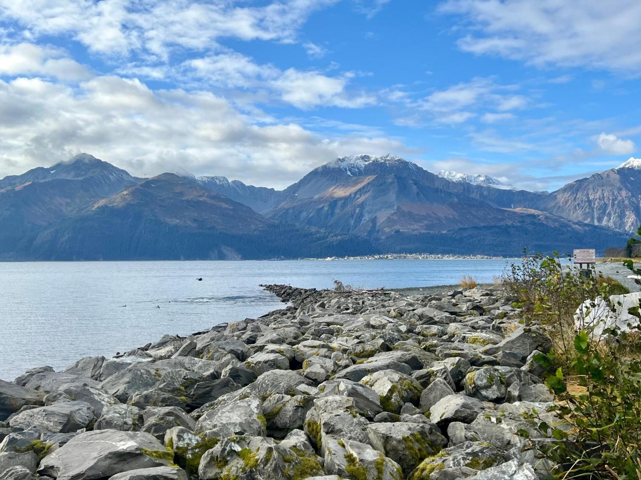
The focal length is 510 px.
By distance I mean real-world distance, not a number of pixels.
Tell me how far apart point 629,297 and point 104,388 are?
9774 millimetres

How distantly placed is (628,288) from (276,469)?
16443 millimetres

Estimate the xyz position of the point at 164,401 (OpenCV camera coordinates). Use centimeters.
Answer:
(-245, 253, 805)

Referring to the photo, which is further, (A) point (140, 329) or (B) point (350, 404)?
(A) point (140, 329)

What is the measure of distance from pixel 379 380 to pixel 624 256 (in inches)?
2032

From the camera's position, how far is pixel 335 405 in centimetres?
648

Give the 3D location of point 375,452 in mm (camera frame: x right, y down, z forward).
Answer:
(574, 2219, 5371)

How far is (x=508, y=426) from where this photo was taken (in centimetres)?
589

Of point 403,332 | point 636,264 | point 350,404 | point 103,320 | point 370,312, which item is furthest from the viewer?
point 103,320

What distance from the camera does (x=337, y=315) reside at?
20.9 metres

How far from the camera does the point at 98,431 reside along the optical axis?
5.93 m

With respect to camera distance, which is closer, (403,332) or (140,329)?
(403,332)

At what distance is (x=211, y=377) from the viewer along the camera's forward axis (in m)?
9.46

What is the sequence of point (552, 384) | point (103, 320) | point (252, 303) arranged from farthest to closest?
point (252, 303) → point (103, 320) → point (552, 384)

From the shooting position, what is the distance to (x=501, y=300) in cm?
1941

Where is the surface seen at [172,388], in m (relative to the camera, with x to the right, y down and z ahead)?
(-2.48, 2.50, 8.65)

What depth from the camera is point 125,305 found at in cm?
4766

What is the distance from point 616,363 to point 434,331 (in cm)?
802

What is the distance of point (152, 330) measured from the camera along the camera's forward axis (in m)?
31.5

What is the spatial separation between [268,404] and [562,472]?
3811 mm

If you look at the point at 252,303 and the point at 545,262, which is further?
the point at 252,303

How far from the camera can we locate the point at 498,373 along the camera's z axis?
783 centimetres

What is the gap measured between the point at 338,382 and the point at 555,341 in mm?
4230
